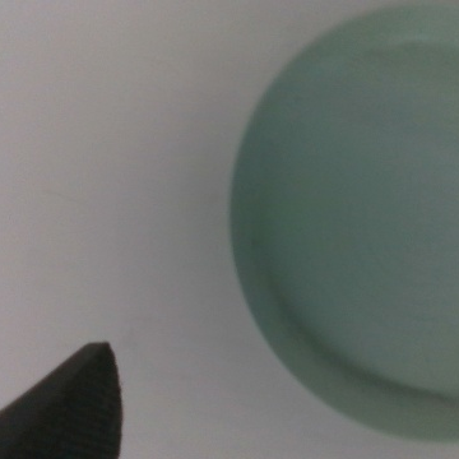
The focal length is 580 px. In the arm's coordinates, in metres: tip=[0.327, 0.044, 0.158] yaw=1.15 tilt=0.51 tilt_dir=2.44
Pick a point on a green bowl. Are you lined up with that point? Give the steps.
Green bowl: pixel (434, 217)
Spot straight below the gripper: (249, 332)
Gap right in the picture ≈ 0.086 m
Gap up in the picture ≈ 0.047 m
Picture right, in the arm's axes = (cos(yaw), sin(yaw)) = (cos(1.15), sin(1.15)) = (0.408, 0.913)
Picture up, in the arm's axes = (-sin(yaw), cos(yaw)) = (-0.913, 0.408)
Move = gap right × picture right + gap up × picture up = 0.086 × (0.408, 0.913) + 0.047 × (-0.913, 0.408) = (-0.008, 0.098) m
Goal = tip + move = (0.327, 0.044) + (-0.008, 0.098) = (0.319, 0.142) m
Length of the move = √((-0.008)² + 0.098²) = 0.098 m
Lined up (within 0.02 m)? 0.098 ≥ 0.02, so no
